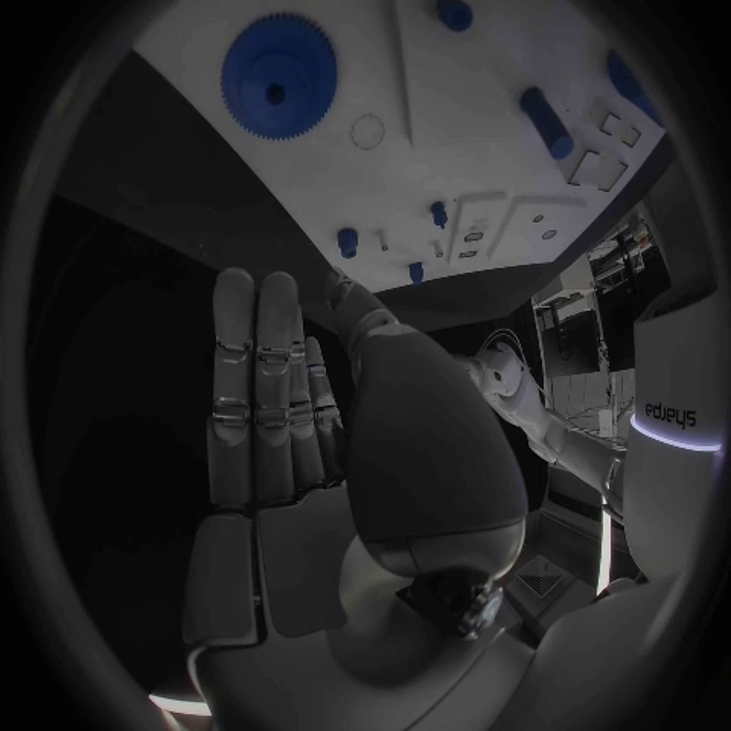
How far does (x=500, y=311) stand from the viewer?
55.6cm

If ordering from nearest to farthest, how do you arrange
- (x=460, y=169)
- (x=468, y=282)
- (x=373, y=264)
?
(x=460, y=169), (x=373, y=264), (x=468, y=282)

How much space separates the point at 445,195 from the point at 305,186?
12.8cm

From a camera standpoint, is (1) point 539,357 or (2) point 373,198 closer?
(2) point 373,198

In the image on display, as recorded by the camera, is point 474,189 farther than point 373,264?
No

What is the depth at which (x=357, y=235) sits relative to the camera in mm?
198

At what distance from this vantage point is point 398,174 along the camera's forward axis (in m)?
0.139

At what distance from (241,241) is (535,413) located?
0.635 m

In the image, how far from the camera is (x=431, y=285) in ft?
1.167

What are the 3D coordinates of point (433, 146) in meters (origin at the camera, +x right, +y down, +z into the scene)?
(0.054, -0.130, 0.114)

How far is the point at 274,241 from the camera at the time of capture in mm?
195

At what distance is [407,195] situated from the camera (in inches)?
6.35

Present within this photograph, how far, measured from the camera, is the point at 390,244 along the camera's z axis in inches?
9.10

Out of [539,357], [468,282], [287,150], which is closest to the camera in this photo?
[287,150]

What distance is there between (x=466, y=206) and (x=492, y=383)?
12.93 inches

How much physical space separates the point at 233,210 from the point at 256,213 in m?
0.022

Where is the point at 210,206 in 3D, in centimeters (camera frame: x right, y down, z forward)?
(-13.1, -11.0, 12.9)

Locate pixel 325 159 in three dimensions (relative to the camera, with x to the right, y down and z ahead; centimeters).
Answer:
(-2.6, -12.0, 12.0)

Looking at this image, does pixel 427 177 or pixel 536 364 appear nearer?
pixel 427 177

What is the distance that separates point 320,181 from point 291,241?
76mm

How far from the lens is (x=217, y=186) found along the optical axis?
11.6cm

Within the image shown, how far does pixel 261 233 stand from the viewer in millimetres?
179

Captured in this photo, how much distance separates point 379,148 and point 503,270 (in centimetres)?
30.8
